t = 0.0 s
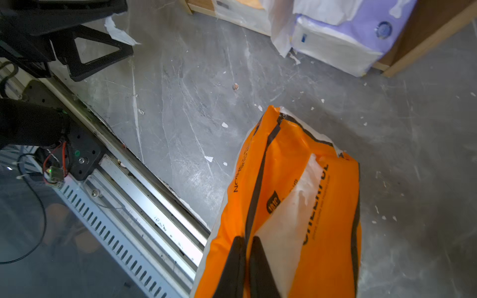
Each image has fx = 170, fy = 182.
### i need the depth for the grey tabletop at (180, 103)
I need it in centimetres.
I'd say 27.2 centimetres.

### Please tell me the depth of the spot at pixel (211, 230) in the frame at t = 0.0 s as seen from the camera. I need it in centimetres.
Estimated at 23.5 centimetres.

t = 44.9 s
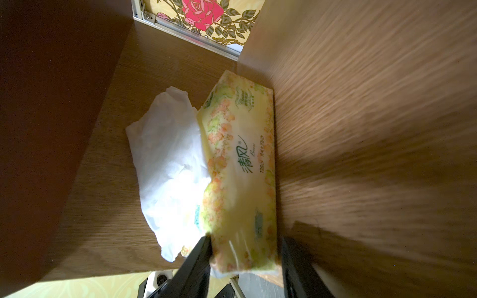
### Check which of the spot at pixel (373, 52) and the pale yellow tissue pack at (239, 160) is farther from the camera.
It's the pale yellow tissue pack at (239, 160).

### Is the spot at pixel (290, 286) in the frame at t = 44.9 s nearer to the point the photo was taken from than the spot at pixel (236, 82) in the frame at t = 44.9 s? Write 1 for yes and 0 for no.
1

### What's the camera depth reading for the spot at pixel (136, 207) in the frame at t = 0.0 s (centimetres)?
Approximately 27.4 centimetres.

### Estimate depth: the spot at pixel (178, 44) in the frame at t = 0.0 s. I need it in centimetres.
The spot at pixel (178, 44) in the frame at t = 0.0 s sits about 27.9 centimetres away.

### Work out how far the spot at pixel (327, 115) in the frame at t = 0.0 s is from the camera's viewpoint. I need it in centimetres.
The spot at pixel (327, 115) in the frame at t = 0.0 s sits about 23.9 centimetres away.

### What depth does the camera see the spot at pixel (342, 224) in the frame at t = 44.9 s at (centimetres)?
It's roughly 7.3 centimetres from the lens.

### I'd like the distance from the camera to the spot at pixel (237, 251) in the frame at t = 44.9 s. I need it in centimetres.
9.4 centimetres from the camera.

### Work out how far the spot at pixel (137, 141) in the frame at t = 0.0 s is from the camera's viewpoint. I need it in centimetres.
Roughly 27.9 centimetres.

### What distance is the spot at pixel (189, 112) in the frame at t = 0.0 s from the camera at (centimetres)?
The camera is 26.9 centimetres from the spot at pixel (189, 112) in the frame at t = 0.0 s.

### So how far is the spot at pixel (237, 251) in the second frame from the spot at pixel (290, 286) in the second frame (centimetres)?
Approximately 3.0 centimetres.

